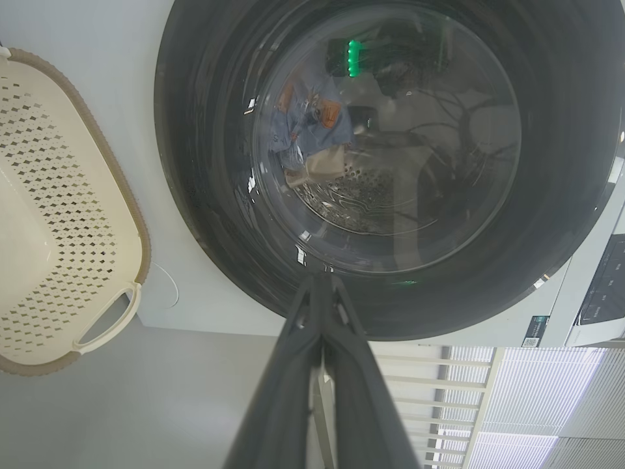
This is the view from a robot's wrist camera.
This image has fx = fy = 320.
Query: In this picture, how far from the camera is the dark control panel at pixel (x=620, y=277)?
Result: approx. 0.350 m
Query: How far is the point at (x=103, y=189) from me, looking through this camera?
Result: approx. 0.406 m
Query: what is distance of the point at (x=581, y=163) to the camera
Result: approx. 0.260 m
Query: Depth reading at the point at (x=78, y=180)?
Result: approx. 0.400 m
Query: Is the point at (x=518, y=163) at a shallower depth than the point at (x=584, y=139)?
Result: no
